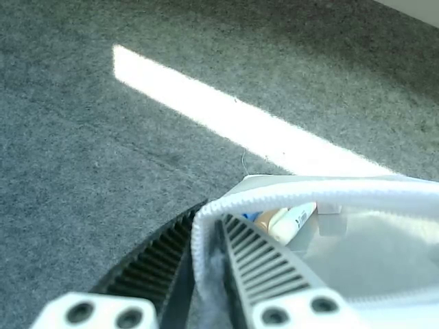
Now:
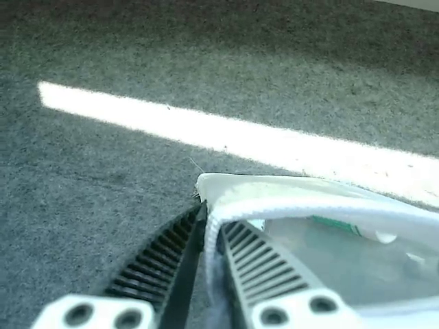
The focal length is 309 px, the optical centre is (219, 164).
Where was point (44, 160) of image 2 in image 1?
[105, 123]
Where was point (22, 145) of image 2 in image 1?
[86, 103]
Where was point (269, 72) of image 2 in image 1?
[342, 88]
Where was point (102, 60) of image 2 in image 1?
[179, 37]
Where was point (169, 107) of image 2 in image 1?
[236, 100]
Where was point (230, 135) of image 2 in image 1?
[290, 142]
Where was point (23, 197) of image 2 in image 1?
[78, 155]
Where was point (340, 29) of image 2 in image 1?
[423, 62]
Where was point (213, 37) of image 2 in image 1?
[293, 39]
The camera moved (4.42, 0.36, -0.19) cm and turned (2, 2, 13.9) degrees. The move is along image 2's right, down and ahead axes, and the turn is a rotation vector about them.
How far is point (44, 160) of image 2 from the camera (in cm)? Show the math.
Match in image 1: (105, 123)
Lens distortion: small
Corrected for the turn = (105, 123) rotated by (-2, -2, -13.9) degrees = (88, 164)
Disparity in x = 88 − 44 = 44 px
Pixels from centre = 88 − 219 = -131 px
Depth = (focal length × move right − pixels from centre × move ahead) / disparity = (309 × 4.42 − (-131) × (-0.19)) / 44 = (1365.78 − 24.89) / 44 = 1340.89 / 44 = 30.5 cm
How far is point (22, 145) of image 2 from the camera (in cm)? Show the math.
Match in image 1: (86, 103)
Lens distortion: small
Corrected for the turn = (86, 103) rotated by (-2, -2, -13.9) degrees = (64, 148)
Disparity in x = 64 − 22 = 42 px
Pixels from centre = 64 − 219 = -155 px
Depth = (focal length × move right − pixels from centre × move ahead) / disparity = (309 × 4.42 − (-155) × (-0.19)) / 42 = (1365.78 − 29.45) / 42 = 1336.33 / 42 = 31.8 cm
